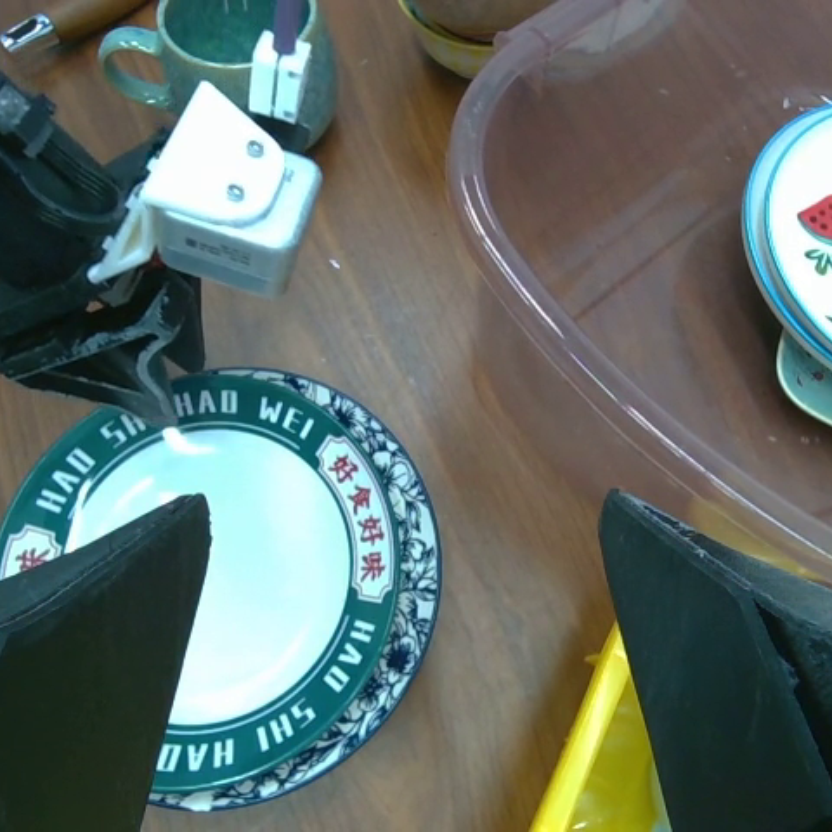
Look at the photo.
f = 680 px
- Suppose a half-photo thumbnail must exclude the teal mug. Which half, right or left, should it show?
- Right
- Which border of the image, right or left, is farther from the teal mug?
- Right
